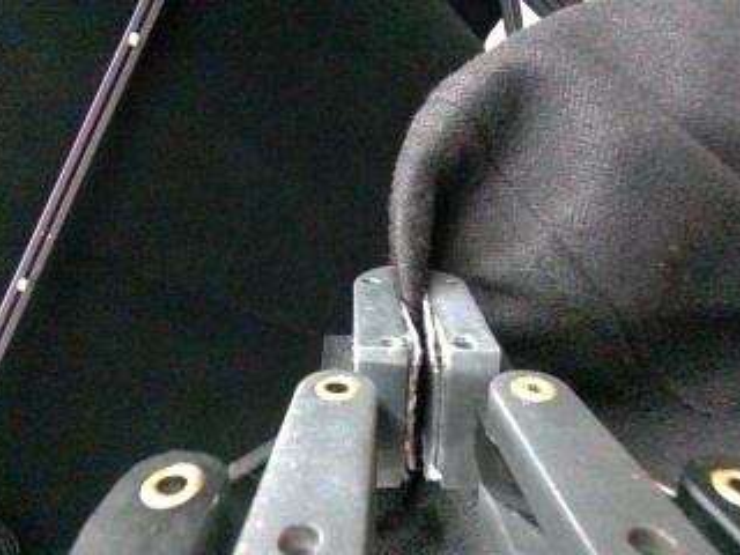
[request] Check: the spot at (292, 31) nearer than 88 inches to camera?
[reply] yes
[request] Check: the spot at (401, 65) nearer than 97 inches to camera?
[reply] yes
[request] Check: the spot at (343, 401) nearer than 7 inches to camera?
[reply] yes
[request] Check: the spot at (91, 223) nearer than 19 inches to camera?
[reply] no
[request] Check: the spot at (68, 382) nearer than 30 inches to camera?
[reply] no
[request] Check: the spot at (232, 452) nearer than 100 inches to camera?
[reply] yes
